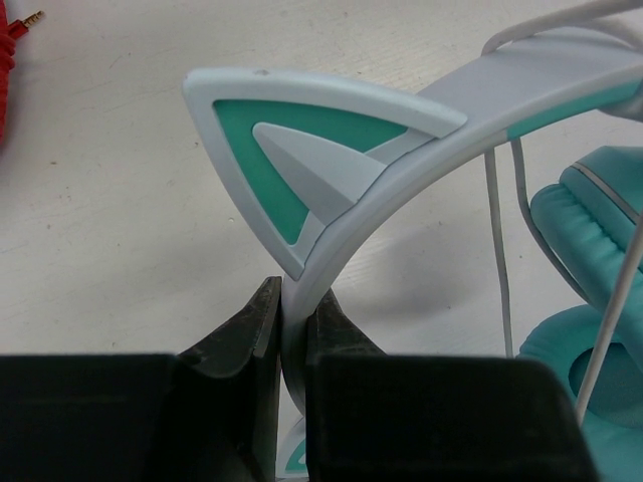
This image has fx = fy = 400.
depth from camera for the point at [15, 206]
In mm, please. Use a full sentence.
The point at [15, 206] has a depth from the camera of 263 mm.
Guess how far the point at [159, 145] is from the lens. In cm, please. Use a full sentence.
The distance from the camera to the point at [159, 145] is 26 cm.
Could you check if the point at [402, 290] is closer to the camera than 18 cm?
no
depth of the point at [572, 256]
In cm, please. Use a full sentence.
From the viewpoint of this photo, the point at [572, 256] is 11 cm away.
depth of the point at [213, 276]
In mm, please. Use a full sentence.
Looking through the camera, the point at [213, 276] is about 283 mm away.
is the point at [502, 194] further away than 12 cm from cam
yes
